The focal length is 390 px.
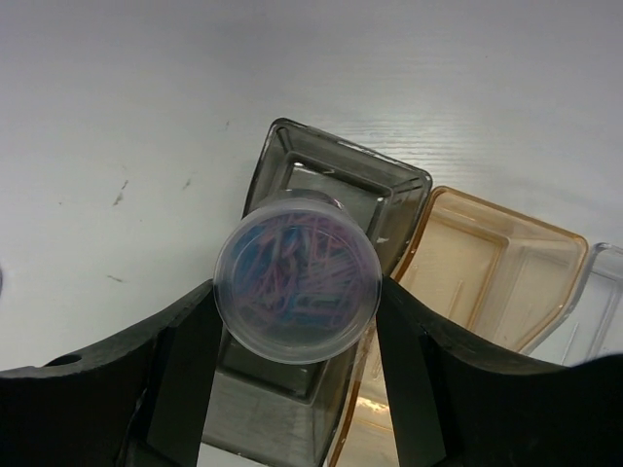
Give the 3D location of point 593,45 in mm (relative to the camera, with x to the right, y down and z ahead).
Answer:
(177, -121, 241)

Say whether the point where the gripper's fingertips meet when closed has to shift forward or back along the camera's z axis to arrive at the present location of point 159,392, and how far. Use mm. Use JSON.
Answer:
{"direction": "back", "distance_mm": 63}

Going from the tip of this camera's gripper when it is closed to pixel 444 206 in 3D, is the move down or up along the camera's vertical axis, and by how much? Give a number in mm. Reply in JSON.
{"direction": "up", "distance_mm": 36}

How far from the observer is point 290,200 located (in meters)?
0.142

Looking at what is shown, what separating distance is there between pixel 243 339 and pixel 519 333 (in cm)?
19.4

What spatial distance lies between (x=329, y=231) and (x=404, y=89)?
5.63 inches

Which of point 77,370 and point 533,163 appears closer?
point 77,370

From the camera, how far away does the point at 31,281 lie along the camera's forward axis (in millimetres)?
242

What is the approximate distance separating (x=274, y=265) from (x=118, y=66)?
0.605ft

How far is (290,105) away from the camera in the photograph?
240mm

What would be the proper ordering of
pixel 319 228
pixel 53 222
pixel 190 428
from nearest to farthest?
1. pixel 190 428
2. pixel 319 228
3. pixel 53 222

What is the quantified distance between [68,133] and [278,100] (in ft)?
0.438

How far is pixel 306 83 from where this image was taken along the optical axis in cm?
23.9

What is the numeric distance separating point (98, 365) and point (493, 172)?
241 millimetres

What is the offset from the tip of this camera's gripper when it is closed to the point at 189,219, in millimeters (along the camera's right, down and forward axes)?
(-73, -30, 93)

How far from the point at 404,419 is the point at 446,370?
4.3cm

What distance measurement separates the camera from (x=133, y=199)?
0.790 ft

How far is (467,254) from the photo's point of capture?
0.244 metres

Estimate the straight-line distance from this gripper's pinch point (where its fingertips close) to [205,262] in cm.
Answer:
11.3

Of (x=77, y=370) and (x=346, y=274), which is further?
(x=346, y=274)

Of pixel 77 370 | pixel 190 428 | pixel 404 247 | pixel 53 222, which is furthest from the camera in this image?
pixel 53 222

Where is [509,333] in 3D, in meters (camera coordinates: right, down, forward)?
(0.127, 0.063, 0.248)

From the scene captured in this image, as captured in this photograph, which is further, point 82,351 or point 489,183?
point 489,183

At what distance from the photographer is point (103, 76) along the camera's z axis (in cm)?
23.7

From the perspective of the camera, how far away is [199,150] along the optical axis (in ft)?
0.787

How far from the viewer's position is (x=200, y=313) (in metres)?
0.116

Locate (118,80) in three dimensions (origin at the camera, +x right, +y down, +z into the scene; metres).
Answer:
(-0.122, -0.097, 0.238)
